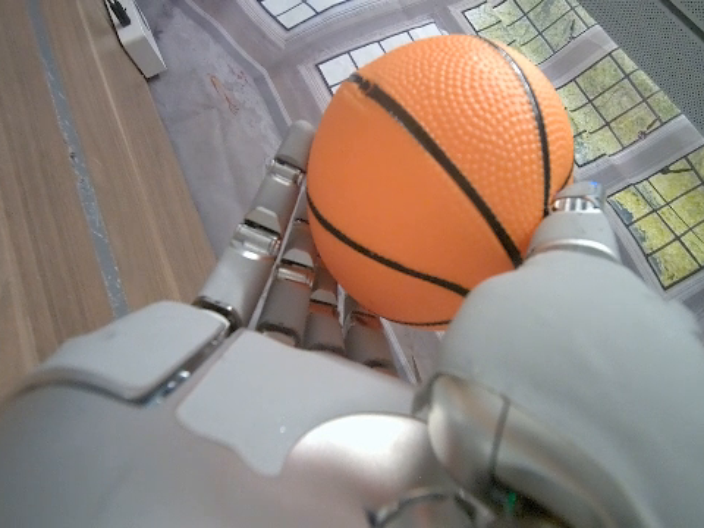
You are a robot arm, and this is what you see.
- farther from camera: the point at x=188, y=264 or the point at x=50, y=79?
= point at x=188, y=264
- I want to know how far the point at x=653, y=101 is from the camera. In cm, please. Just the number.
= 61.8
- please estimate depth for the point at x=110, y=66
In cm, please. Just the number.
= 51.3
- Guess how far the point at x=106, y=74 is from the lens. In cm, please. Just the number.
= 48.1
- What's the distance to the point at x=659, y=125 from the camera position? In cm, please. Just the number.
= 61.2
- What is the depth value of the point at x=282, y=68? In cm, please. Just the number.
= 67.7
